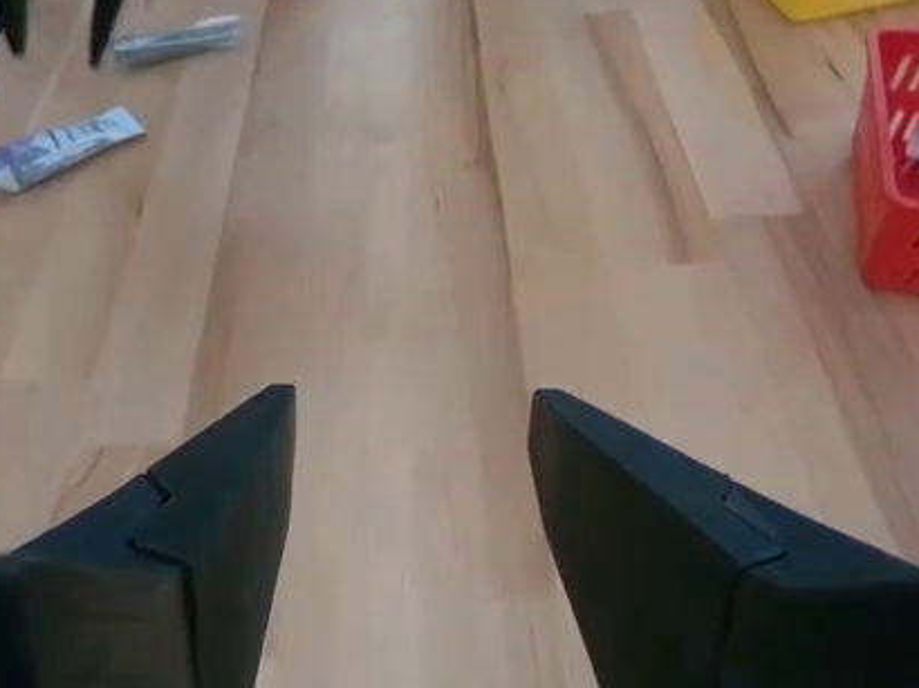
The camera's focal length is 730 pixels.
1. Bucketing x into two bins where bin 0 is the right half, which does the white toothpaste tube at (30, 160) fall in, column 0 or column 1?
column 1
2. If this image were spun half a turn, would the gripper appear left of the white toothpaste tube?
yes
